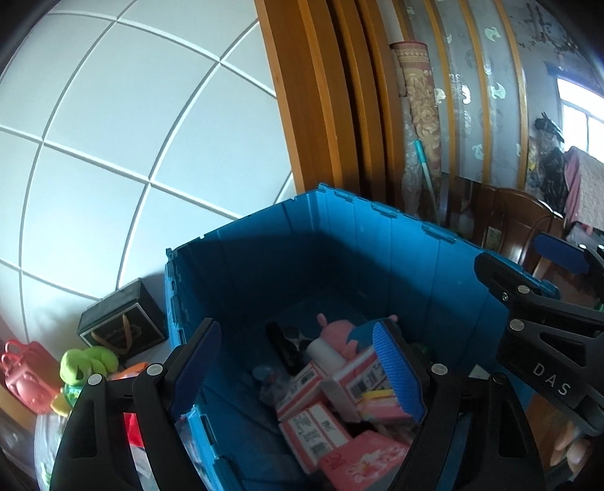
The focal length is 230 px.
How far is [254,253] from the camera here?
0.543 m

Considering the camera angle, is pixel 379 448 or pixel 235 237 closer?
pixel 379 448

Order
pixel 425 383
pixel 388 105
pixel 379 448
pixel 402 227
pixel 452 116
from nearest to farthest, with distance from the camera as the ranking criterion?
pixel 425 383 < pixel 379 448 < pixel 402 227 < pixel 388 105 < pixel 452 116

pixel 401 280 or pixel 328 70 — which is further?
pixel 328 70

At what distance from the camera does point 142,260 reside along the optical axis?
62.1 centimetres

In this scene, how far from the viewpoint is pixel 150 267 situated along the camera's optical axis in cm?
64.5

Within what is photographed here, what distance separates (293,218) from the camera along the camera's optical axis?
1.858 feet

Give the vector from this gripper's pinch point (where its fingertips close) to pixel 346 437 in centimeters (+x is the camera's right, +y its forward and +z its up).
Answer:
(7.1, 12.7, -22.4)

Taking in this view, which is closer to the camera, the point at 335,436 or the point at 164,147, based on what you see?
the point at 335,436

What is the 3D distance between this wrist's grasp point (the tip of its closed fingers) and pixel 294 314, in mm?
505

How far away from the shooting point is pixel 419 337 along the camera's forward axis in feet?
1.358

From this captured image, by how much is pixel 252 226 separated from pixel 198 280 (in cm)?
17.4

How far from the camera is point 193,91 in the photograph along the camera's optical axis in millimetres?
497

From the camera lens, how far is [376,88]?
66.8cm

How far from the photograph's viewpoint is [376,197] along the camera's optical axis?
33.37 inches

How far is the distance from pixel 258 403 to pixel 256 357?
17.8 cm

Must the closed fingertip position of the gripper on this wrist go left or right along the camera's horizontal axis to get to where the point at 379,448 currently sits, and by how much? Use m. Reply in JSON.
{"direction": "right", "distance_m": 0.108}

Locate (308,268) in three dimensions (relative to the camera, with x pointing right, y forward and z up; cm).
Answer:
(2.9, 63.3, -2.9)

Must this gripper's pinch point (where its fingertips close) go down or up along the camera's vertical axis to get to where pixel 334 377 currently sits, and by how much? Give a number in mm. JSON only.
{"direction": "down", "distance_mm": 143}

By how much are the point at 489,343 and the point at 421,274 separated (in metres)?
0.179

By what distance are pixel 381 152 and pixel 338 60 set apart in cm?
37.6

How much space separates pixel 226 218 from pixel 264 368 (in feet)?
1.569

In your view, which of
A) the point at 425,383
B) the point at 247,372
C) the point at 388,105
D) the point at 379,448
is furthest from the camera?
the point at 388,105

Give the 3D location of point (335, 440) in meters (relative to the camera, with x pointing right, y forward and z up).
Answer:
(0.055, 0.256, -0.262)

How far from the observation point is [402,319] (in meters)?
0.446

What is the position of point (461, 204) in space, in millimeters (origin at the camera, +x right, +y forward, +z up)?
(1029, 1176, 340)

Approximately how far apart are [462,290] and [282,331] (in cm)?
42.8
